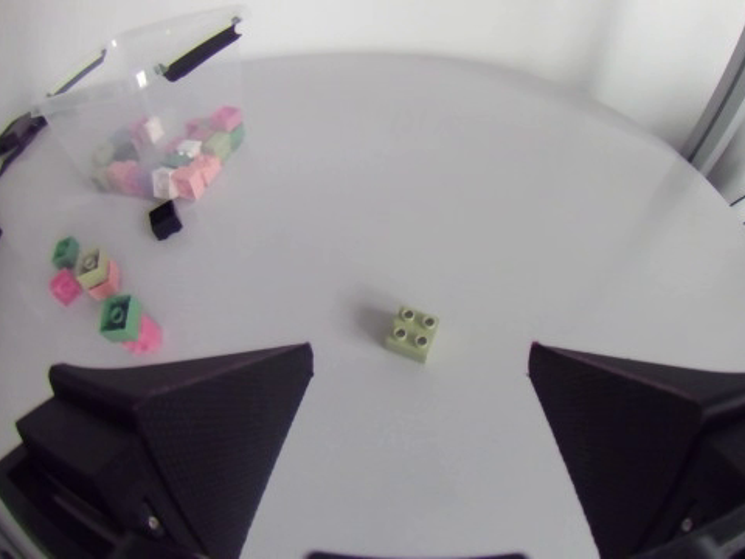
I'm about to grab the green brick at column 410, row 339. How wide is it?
3.2 cm
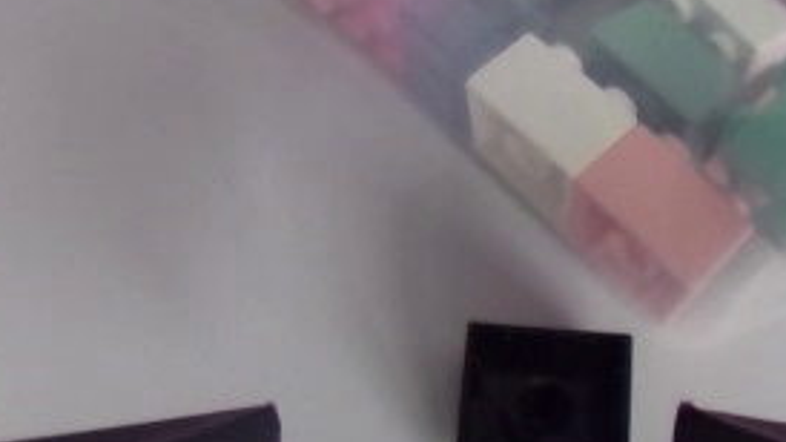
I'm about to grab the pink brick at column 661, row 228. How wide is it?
3.2 cm
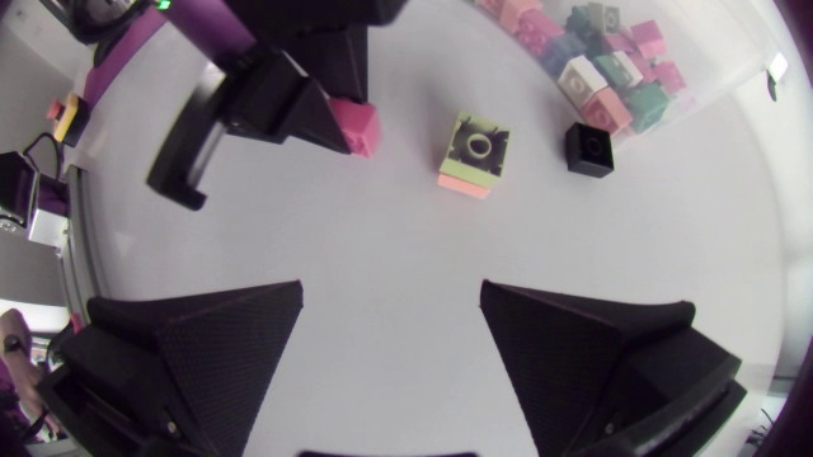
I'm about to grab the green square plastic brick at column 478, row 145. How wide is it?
3.0 cm
